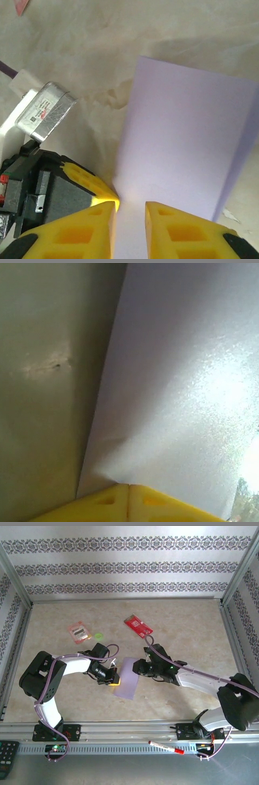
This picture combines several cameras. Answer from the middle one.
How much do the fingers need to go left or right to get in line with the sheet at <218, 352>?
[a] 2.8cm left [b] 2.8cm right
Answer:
[b]
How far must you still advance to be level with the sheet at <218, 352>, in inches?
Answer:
1.0in
